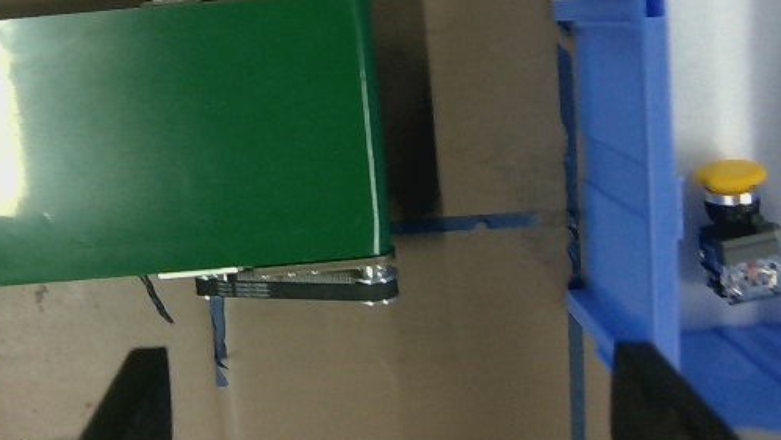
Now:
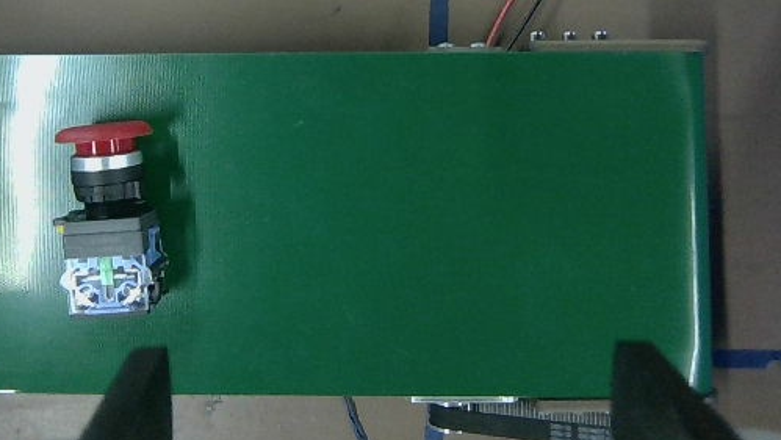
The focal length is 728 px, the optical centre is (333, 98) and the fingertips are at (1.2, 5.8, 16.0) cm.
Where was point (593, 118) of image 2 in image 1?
[279, 50]
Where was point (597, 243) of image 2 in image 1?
[291, 148]
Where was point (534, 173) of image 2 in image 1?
[233, 98]
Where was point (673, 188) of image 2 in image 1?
[349, 101]
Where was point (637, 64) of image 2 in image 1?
[312, 4]
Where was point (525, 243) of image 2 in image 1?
[232, 153]
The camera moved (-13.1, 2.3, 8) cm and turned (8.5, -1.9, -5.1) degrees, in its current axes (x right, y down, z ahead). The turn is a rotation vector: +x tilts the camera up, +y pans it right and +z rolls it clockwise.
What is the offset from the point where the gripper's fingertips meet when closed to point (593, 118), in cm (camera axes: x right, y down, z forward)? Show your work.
In image 1: (279, 50)
Lens distortion: small
With the camera's turn undone = (279, 50) rotated by (-8.5, 1.9, 5.1) degrees = (303, 155)
Shift in x = 303 - 593 = -290 px
Pixels from centre = 303 - 333 = -30 px
Depth = (focal length * move right - pixels from centre * move ahead) / shift = (728 * (-13.1) - (-30) * 8) / (-290) = (-9536.8 - (-240)) / (-290) = -9296.8 / (-290) = 32.1 cm
Right of the camera = (x - centre x) * depth / focal length = (593 - 333) * 32.1 / 728 = 11.5 cm
Down from the camera = (y - centre y) * depth / focal length = (118 - 98) * 32.1 / 728 = 0.9 cm
From the fingertips = (right, down, depth) - fingertips = (11.5, 0.9, 32.1) - (1.2, 5.8, 16.0) = (10.3, -4.9, 16.1) cm
Between the fingers? no
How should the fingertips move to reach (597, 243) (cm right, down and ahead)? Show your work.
In image 1: (291, 148)
Lens distortion: small
With the camera's turn undone = (291, 148) rotated by (-8.5, 1.9, 5.1) degrees = (305, 255)
Shift in x = 305 - 597 = -292 px
Pixels from centre = 305 - 333 = -28 px
Depth = (focal length * move right - pixels from centre * move ahead) / shift = (728 * (-13.1) - (-28) * 8) / (-292) = (-9536.8 - (-224)) / (-292) = -9312.8 / (-292) = 31.9 cm
Right of the camera = (x - centre x) * depth / focal length = (597 - 333) * 31.9 / 728 = 11.6 cm
Down from the camera = (y - centre y) * depth / focal length = (243 - 98) * 31.9 / 728 = 6.4 cm
From the fingertips = (right, down, depth) - fingertips = (11.6, 6.4, 31.9) - (1.2, 5.8, 16.0) = (10.4, 0.6, 15.9) cm
Between the fingers? no
